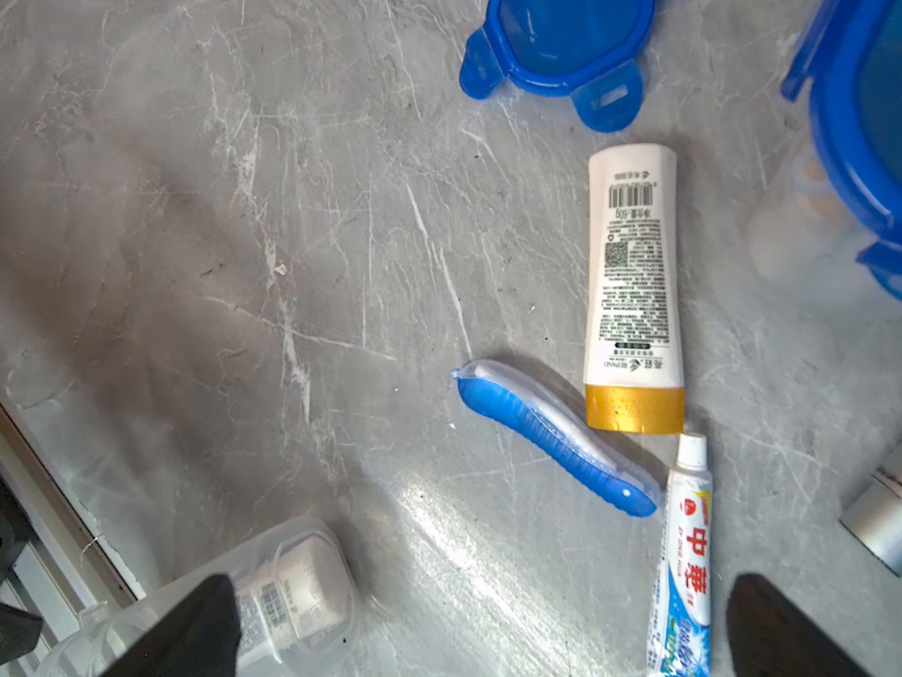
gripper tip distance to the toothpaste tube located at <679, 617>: 0.17 meters
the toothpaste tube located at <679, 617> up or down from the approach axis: down
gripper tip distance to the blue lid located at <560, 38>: 0.25 meters
